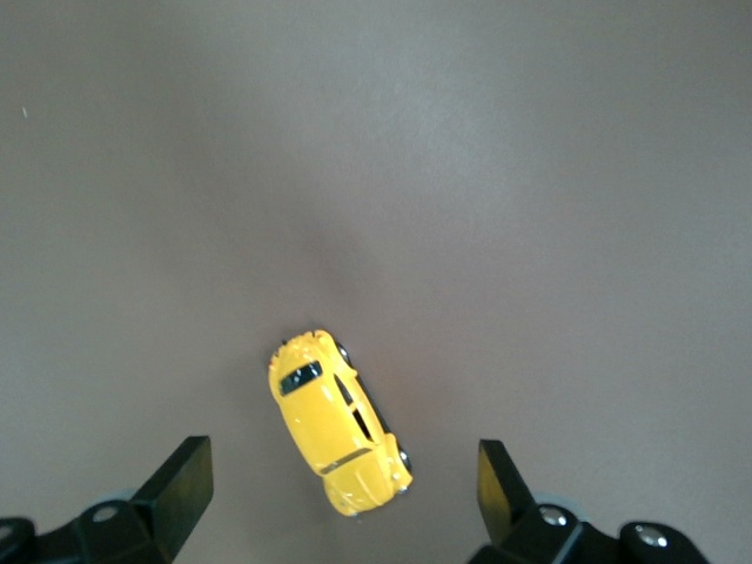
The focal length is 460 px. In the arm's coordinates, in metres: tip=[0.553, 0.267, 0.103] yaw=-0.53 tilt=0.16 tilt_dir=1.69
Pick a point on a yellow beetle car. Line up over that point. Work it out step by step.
Yellow beetle car: pixel (343, 437)
Going straight down, the gripper lands at: (376, 384)
Gap right in the picture: about -0.014 m
Gap up in the picture: about -0.020 m
Picture right, in the arm's axes = (cos(yaw), sin(yaw)) = (cos(-0.53), sin(-0.53)) = (0.863, -0.506)
Picture up, in the arm's axes = (-sin(yaw), cos(yaw)) = (0.506, 0.863)
Move = gap right * picture right + gap up * picture up = -0.014 * (0.863, -0.506) + (-0.020) * (0.506, 0.863) = (-0.022, -0.010) m
New position = tip + move = (0.553, 0.267) + (-0.022, -0.010) = (0.531, 0.257) m
Length of the move = sqrt((-0.022)^2 + (-0.010)^2) = 0.024 m
Lined up to begin with (within 0.02 m)? 0.024 >= 0.02, so no
